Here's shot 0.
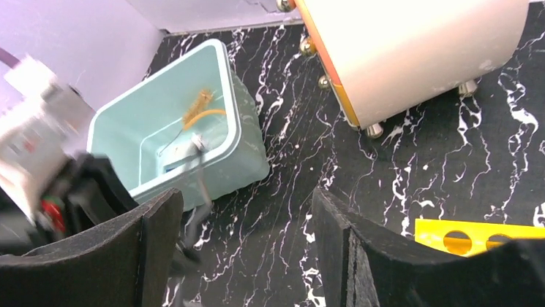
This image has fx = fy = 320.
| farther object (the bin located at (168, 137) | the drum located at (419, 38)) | bin |
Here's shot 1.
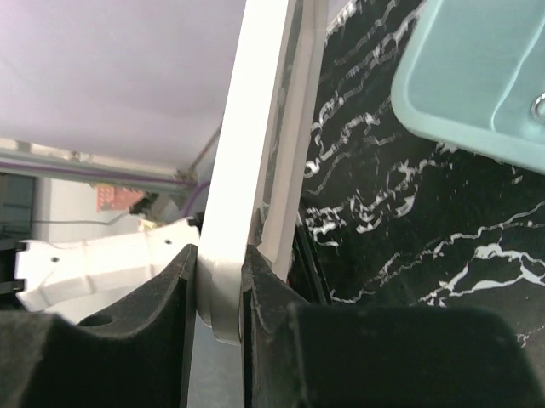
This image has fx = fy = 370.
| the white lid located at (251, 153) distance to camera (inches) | 4.9 |
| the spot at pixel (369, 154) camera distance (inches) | 17.4 |
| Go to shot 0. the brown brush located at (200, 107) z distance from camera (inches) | 22.3 |
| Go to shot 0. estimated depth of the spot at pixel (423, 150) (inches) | 16.5 |
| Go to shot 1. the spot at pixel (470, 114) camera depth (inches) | 11.2 |
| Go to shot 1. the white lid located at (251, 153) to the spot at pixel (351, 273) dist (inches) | 13.6 |
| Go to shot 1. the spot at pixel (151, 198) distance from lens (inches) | 38.7 |
